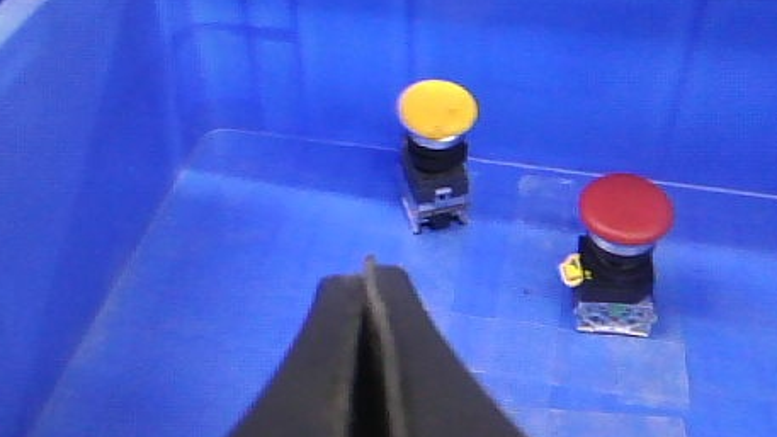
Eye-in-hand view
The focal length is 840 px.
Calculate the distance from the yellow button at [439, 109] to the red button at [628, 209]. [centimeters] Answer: 10.0 centimeters
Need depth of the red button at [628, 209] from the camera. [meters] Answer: 0.357 meters
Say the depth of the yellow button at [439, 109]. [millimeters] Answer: 409 millimeters
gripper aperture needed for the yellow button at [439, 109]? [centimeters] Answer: 3.8 centimeters
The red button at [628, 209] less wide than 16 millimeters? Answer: no
